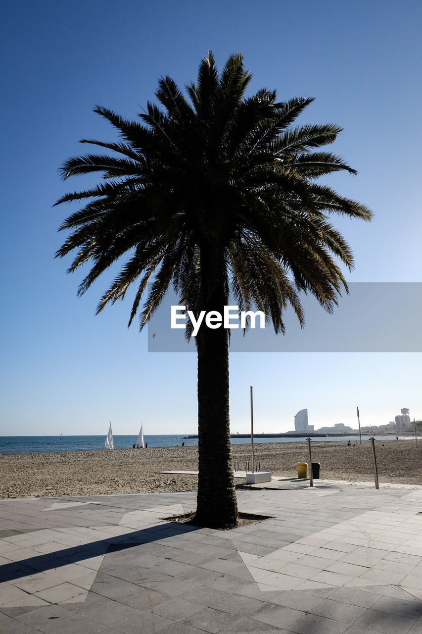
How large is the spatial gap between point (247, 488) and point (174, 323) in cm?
743

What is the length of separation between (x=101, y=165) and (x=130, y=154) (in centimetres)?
67

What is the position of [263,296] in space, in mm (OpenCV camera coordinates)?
(1211, -470, 9750)

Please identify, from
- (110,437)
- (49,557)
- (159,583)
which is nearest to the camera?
(159,583)

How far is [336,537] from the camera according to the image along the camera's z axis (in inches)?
289

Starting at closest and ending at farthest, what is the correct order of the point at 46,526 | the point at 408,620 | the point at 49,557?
1. the point at 408,620
2. the point at 49,557
3. the point at 46,526

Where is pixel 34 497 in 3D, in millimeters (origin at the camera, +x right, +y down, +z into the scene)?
(-5630, 5748, 13625)

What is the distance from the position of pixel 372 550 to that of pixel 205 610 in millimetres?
3345

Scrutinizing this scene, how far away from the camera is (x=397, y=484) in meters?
16.2

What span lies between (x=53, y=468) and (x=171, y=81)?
93.4ft

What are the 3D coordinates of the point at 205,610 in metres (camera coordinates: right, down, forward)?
(-0.06, 3.02, 4.39)

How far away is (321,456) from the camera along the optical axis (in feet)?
123

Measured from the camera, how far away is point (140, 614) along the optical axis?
14.2 ft

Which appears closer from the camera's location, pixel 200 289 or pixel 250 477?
pixel 200 289

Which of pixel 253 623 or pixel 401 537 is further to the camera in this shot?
pixel 401 537

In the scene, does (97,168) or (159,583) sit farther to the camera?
(97,168)

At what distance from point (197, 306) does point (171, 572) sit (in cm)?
461

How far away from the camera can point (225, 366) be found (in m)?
8.84

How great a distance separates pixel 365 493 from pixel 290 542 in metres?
7.43

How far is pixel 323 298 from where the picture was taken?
998cm

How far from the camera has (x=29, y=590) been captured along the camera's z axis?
16.5 ft

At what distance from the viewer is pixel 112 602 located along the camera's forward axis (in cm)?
464

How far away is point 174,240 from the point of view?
9.34 m
